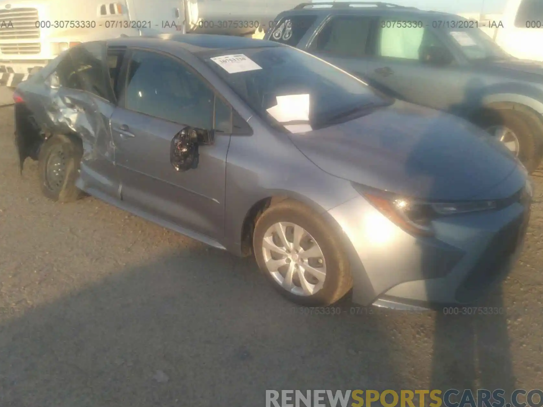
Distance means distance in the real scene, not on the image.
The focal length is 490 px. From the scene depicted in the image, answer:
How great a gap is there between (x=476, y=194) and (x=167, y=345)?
6.53ft

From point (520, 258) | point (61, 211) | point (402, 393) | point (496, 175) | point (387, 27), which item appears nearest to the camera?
point (402, 393)

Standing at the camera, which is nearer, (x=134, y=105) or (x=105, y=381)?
(x=105, y=381)

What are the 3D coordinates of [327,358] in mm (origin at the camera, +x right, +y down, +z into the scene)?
(317, 871, 2791)

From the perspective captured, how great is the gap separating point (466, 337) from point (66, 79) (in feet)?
13.1

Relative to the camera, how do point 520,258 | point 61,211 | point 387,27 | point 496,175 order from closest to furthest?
point 496,175
point 520,258
point 61,211
point 387,27

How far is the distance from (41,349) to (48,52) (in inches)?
243

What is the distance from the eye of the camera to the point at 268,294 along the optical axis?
3.37 metres

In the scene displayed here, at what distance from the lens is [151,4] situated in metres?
9.02

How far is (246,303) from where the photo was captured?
327 cm

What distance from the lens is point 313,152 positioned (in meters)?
3.02

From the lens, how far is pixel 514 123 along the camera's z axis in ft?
17.4

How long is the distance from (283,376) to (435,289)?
3.19ft

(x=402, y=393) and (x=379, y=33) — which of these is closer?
(x=402, y=393)

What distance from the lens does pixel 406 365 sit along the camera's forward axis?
272 centimetres

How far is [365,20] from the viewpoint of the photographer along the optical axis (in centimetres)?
617

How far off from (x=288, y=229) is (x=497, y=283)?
51.9 inches

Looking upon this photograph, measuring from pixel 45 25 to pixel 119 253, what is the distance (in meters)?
5.38

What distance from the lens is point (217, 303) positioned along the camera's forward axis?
3276mm

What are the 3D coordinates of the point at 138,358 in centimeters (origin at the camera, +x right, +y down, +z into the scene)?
(-75, 87, 280)

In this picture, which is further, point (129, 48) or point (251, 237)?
point (129, 48)

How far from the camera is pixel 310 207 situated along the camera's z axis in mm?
2922

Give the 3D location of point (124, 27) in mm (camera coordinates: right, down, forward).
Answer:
(-2555, -3072, 8529)
